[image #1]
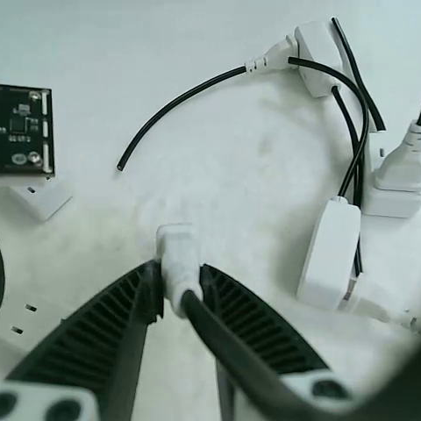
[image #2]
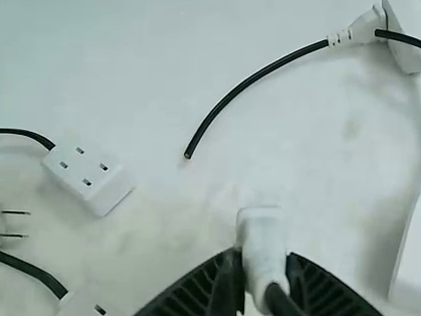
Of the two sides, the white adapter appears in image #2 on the left.
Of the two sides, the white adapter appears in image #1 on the right.
